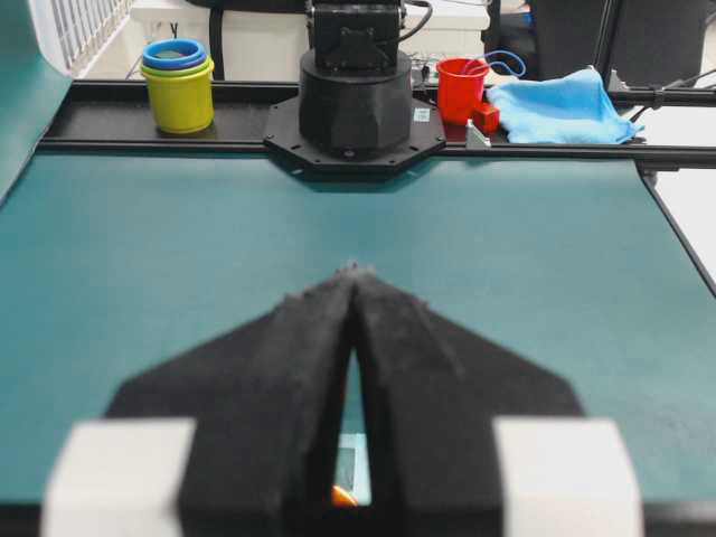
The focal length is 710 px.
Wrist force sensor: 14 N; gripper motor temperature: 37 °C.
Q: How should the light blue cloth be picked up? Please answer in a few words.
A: Pinch a raised fold gently.
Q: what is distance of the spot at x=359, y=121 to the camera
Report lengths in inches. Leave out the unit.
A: 27.4
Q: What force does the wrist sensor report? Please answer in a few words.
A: 14 N
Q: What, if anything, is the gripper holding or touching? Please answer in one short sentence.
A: The gripper does not appear to be holding anything.
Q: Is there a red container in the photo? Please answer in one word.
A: Yes
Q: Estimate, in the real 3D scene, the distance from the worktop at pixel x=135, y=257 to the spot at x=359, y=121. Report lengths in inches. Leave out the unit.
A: 9.9
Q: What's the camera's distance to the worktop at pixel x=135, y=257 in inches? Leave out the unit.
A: 24.1
